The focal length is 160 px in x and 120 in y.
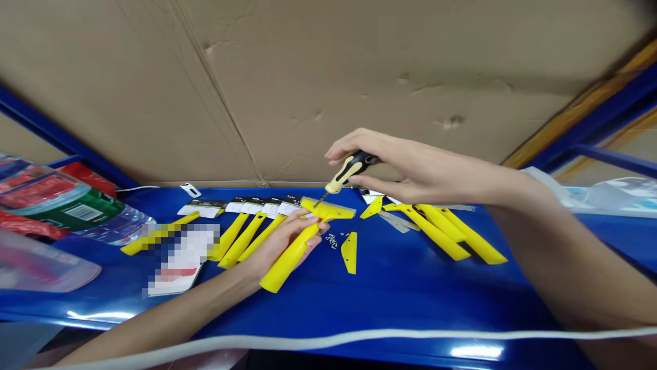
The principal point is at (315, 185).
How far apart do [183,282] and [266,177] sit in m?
0.335

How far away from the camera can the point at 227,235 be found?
1.151 ft

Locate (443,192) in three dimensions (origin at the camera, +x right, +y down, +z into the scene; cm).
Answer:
(11.1, 0.8, 14.0)

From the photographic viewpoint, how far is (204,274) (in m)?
0.293

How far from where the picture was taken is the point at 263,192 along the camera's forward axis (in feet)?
1.526

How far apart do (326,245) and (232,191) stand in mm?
357

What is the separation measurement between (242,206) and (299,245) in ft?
0.778

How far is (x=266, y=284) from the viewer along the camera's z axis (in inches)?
8.41

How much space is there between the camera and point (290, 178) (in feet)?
1.579

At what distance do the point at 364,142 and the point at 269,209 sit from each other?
12.29 inches

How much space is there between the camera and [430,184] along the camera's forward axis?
14.1 cm

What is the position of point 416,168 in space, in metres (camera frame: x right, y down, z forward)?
(0.086, -0.019, 0.137)

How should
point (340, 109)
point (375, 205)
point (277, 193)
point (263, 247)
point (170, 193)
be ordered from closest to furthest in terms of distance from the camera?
point (263, 247) < point (340, 109) < point (375, 205) < point (277, 193) < point (170, 193)

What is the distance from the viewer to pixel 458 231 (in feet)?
1.039

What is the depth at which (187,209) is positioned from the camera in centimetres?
43.8

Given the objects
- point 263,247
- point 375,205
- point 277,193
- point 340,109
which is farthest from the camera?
point 277,193

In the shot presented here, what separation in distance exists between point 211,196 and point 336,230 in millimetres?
389

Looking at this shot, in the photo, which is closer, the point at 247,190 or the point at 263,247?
the point at 263,247

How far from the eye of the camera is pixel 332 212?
0.296m

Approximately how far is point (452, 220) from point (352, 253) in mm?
230

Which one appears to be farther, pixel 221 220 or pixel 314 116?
pixel 221 220

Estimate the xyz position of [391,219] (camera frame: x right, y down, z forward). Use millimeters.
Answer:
(177, 105, 377)

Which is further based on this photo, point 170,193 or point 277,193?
point 170,193
